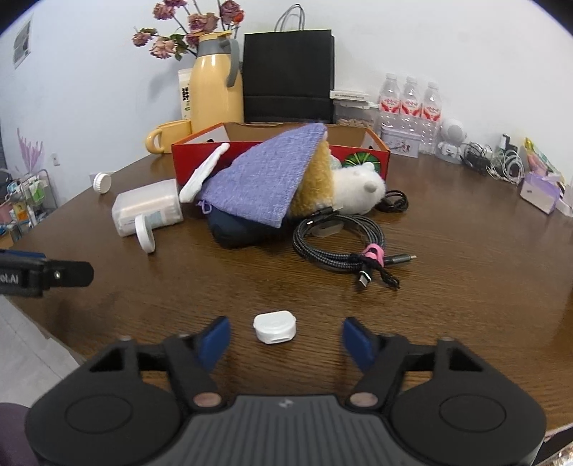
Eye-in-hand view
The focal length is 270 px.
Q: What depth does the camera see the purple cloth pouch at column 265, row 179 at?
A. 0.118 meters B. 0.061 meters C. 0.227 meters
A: C. 0.227 meters
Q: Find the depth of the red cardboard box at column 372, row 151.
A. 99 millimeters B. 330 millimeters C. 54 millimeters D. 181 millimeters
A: B. 330 millimeters
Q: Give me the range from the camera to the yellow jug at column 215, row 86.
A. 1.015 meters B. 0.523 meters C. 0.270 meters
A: B. 0.523 meters
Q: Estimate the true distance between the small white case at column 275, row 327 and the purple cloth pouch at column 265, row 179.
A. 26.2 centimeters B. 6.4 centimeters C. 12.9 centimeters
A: C. 12.9 centimeters
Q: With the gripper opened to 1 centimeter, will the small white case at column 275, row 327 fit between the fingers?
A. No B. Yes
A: A. No
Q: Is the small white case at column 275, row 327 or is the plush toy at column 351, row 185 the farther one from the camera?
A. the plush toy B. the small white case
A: A. the plush toy
